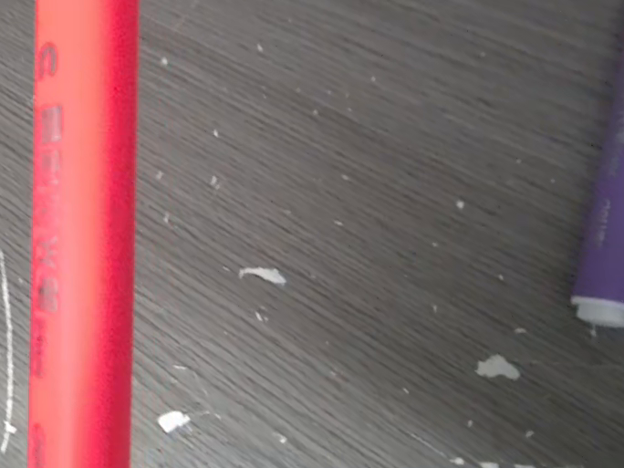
Is the distance from the camera to pixel x=6, y=375 greater than the distance to pixel x=104, y=149?
1. No
2. Yes
Answer: 2. Yes
So which is further, pixel x=436, y=421 or pixel x=103, y=168?
1. pixel x=436, y=421
2. pixel x=103, y=168
Answer: 1. pixel x=436, y=421
Need to know the nearer one: pixel x=133, y=92 or pixel x=578, y=327.
1. pixel x=578, y=327
2. pixel x=133, y=92
Answer: 2. pixel x=133, y=92
